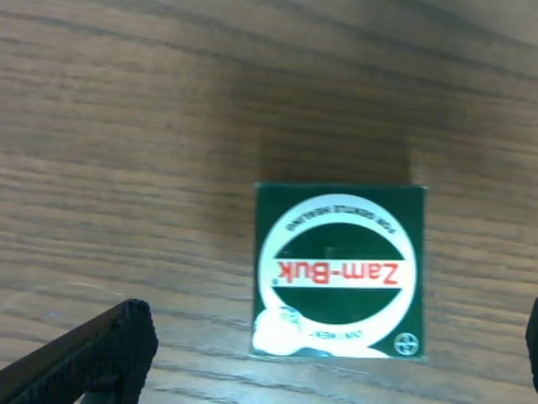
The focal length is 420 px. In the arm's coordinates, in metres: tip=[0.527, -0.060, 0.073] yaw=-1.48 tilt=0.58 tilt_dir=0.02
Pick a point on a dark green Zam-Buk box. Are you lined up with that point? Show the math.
Dark green Zam-Buk box: pixel (337, 289)
Where the gripper would land: (321, 288)
Offset right in the image: about 0.006 m
Offset up in the image: about -0.001 m
Image right, in the arm's axes = (cos(yaw), sin(yaw)) = (cos(-1.48), sin(-1.48)) = (0.091, -0.996)
Image up, in the arm's axes = (-sin(yaw), cos(yaw)) = (0.996, 0.091)
Move = offset right * image right + offset up * image up = 0.006 * (0.091, -0.996) + (-0.001) * (0.996, 0.091) = (0.000, -0.006) m
Goal = tip + move = (0.527, -0.060) + (0.000, -0.006) = (0.527, -0.066) m
Length of the move = sqrt(0.000^2 + (-0.006)^2) = 0.006 m
Lined up (within 0.02 m)? 0.006 < 0.02, so yes
